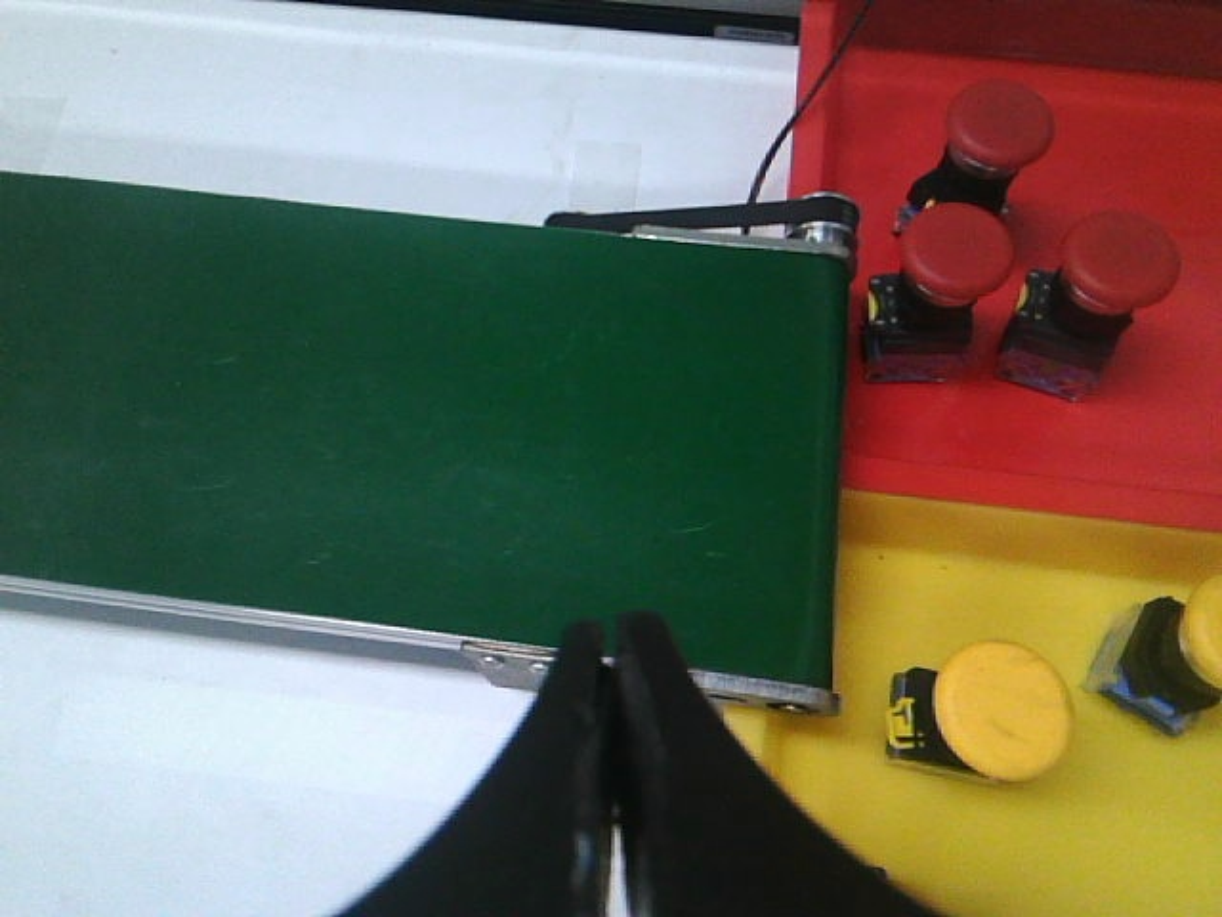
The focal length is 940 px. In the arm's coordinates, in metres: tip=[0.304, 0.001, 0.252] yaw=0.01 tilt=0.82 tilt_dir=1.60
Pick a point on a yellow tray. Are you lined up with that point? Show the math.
Yellow tray: pixel (1114, 835)
Spot straight below the gripper: (639, 832)
Gap right in the picture: about 0.159 m
Gap up in the picture: about -0.003 m
Picture right, in the arm's axes = (cos(yaw), sin(yaw)) = (cos(0.01), sin(0.01)) = (1.000, 0.010)
Picture up, in the arm's axes = (-sin(yaw), cos(yaw)) = (-0.010, 1.000)
Move = gap right * picture right + gap up * picture up = 0.159 * (1.000, 0.010) + (-0.003) * (-0.010, 1.000) = (0.159, -0.001) m
Goal = tip + move = (0.304, 0.001) + (0.159, -0.001) = (0.463, 0.000) m
Distance to move = sqrt(0.159^2 + (-0.001)^2) = 0.159 m
Lined up (within 0.02 m)? 0.159 >= 0.02, so no
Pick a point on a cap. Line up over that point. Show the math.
Cap: pixel (1003, 711)
Spot straight below the gripper: (639, 832)
Gap right in the picture: about 0.102 m
Gap up in the picture: about 0.025 m
Picture right, in the arm's axes = (cos(yaw), sin(yaw)) = (cos(0.01), sin(0.01)) = (1.000, 0.010)
Picture up, in the arm's axes = (-sin(yaw), cos(yaw)) = (-0.010, 1.000)
Move = gap right * picture right + gap up * picture up = 0.102 * (1.000, 0.010) + 0.025 * (-0.010, 1.000) = (0.102, 0.026) m
Goal = tip + move = (0.304, 0.001) + (0.102, 0.026) = (0.406, 0.027) m
Distance to move = sqrt(0.102^2 + 0.026^2) = 0.105 m
Lined up to begin with (within 0.02 m)? 0.105 >= 0.02, so no
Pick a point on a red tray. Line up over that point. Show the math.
Red tray: pixel (1135, 449)
Spot straight below the gripper: (639, 832)
Gap right in the picture: about 0.197 m
Gap up in the picture: about 0.135 m
Picture right, in the arm's axes = (cos(yaw), sin(yaw)) = (cos(0.01), sin(0.01)) = (1.000, 0.010)
Picture up, in the arm's axes = (-sin(yaw), cos(yaw)) = (-0.010, 1.000)
Move = gap right * picture right + gap up * picture up = 0.197 * (1.000, 0.010) + 0.135 * (-0.010, 1.000) = (0.196, 0.137) m
Goal = tip + move = (0.304, 0.001) + (0.196, 0.137) = (0.500, 0.138) m
Distance to move = sqrt(0.196^2 + 0.137^2) = 0.239 m
Lined up to begin with (within 0.02 m)? 0.239 >= 0.02, so no
